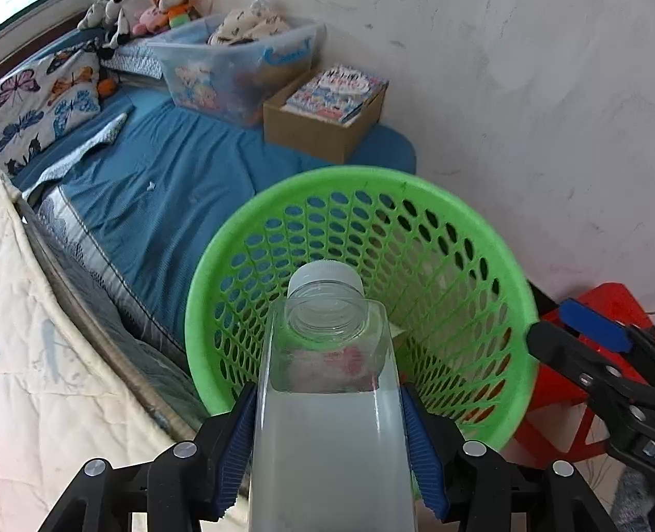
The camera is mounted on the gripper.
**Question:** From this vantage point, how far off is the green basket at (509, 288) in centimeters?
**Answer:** Around 24.3 cm.

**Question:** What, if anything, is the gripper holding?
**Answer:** The gripper is holding a clear bottle with a whitish cap.

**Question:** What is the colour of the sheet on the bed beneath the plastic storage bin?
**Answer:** The sheet is blue.

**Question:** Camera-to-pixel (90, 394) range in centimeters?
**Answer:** Around 13.4 cm.

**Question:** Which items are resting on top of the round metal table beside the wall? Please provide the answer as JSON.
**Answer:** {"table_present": false, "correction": "No round metal table is visible beside the wall; a cardboard box and a plastic storage bin rest on a bed there."}

